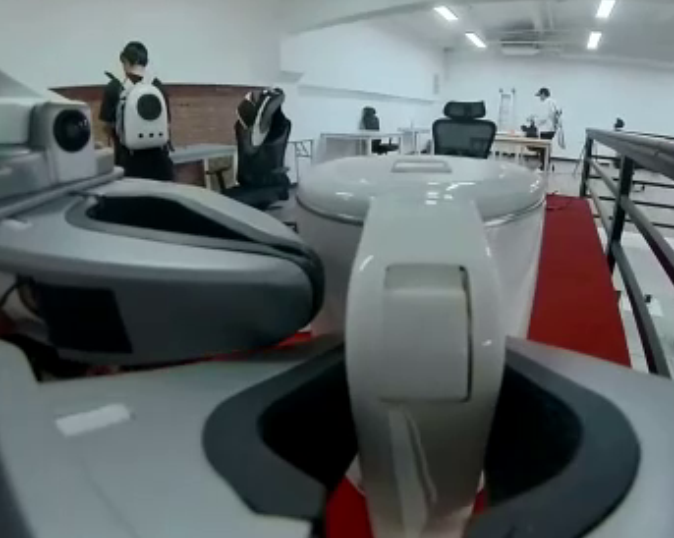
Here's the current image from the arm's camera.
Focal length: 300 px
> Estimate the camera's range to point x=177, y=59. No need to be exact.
About 250 cm.
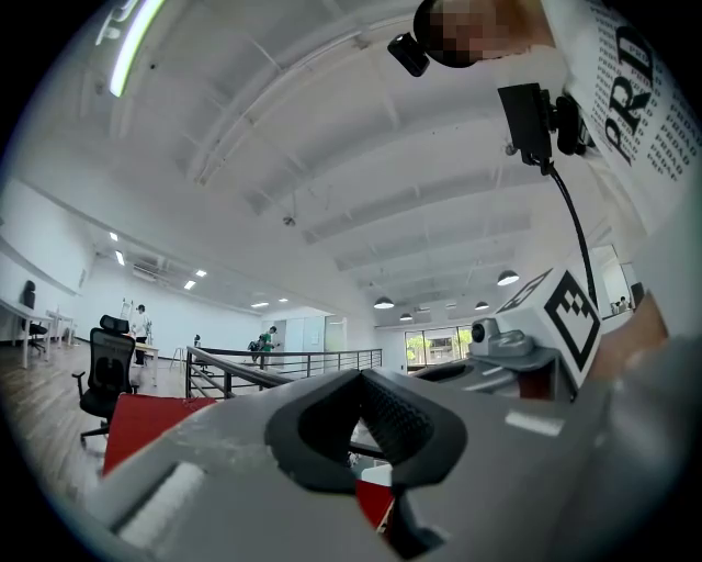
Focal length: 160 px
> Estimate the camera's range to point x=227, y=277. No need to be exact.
About 233 cm.
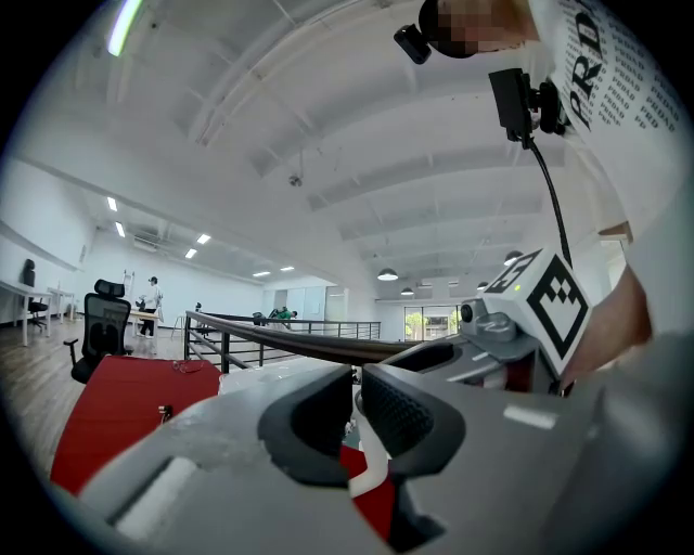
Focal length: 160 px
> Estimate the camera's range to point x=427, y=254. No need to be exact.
About 500 cm.
